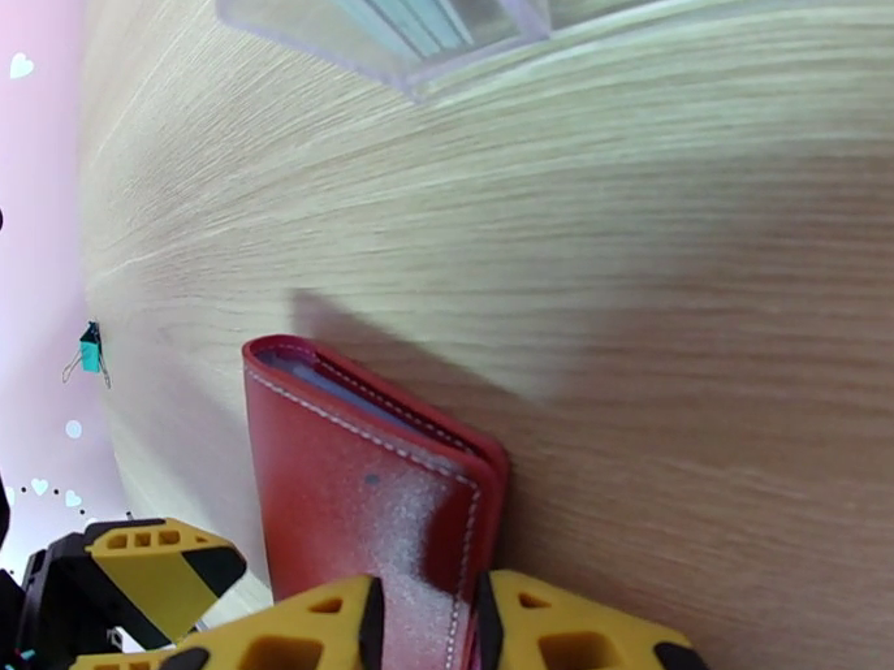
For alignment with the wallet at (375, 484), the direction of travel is left.
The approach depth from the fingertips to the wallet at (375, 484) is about 19 mm.
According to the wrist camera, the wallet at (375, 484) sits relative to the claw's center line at 11 mm up.
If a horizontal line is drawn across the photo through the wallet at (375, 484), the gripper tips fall below it.
